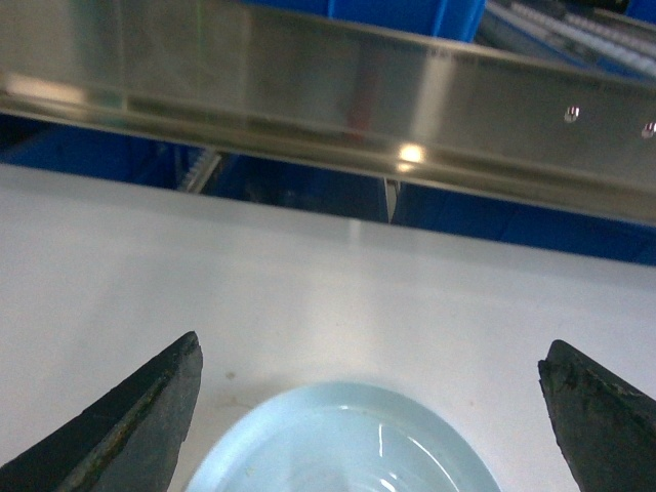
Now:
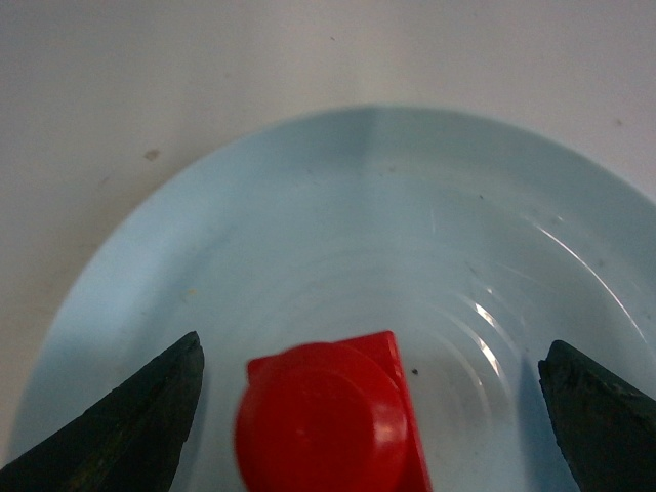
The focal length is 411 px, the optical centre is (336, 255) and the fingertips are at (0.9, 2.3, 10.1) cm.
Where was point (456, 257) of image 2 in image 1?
[392, 467]
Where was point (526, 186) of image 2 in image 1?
[427, 433]
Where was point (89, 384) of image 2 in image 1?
out of view
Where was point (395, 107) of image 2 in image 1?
[368, 384]
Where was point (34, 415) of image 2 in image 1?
out of view
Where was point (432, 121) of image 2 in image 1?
[386, 393]
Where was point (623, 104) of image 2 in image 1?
[475, 393]
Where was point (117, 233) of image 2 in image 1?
[226, 434]
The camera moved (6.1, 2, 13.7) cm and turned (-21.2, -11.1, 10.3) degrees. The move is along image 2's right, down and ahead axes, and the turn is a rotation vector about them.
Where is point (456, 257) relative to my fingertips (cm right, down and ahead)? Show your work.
In image 1: (392, 467)
Lens distortion: small
With the camera's turn undone = (392, 467) rotated by (21.2, 11.1, -10.3) degrees = (489, 286)
Disparity in x = 489 - 456 = 33 px
Pixels from centre = 489 - 336 = 153 px
Depth = (focal length × move right - pixels from centre × move ahead) / disparity = (411 × 6.1 - 153 × 13.7) / 33 = (2507.1 - 2096.1) / 33 = 411 / 33 = 12.5 cm
Right of the camera = (x - centre x) × depth / focal length = (456 - 336) × 12.5 / 411 = 3.6 cm
Down from the camera = (y - centre y) × depth / focal length = (257 - 255) × 12.5 / 411 = 0.1 cm
Offset = (right, down, depth) - fingertips = (3.6, 0.1, 12.5) - (0.9, 2.3, 10.1) = (2.7, -2.2, 2.4) cm
Between the fingers? no
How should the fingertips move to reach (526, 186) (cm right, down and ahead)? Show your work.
In image 1: (427, 433)
Lens distortion: small
With the camera's turn undone = (427, 433) rotated by (21.2, 11.1, -10.3) degrees = (522, 252)
Disparity in y = 252 - 186 = 66 px
Pixels from centre = 252 - 255 = -3 px
Depth = (focal length × move down - pixels from centre × move ahead) / disparity = (411 × 2 - (-3) × 13.7) / 66 = (822 - (-41.1)) / 66 = 863.1 / 66 = 13.1 cm
Right of the camera = (x - centre x) × depth / focal length = (526 - 336) × 13.1 / 411 = 6.1 cm
Down from the camera = (y - centre y) × depth / focal length = (186 - 255) × 13.1 / 411 = -2.2 cm
Offset = (right, down, depth) - fingertips = (6.1, -2.2, 13.1) - (0.9, 2.3, 10.1) = (5.2, -4.5, 3.0) cm
Between the fingers? no
